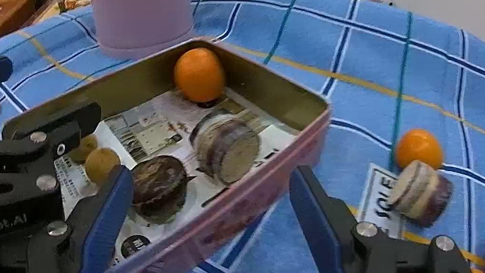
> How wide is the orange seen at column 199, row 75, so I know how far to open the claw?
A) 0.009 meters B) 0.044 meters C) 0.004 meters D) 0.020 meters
B
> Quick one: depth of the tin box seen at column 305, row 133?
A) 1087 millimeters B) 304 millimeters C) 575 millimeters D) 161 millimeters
D
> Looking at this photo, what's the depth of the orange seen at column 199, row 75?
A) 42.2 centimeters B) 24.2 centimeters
B
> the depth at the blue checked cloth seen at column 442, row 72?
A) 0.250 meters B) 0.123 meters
A
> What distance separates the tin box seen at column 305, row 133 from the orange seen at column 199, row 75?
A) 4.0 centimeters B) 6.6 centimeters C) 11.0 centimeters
C
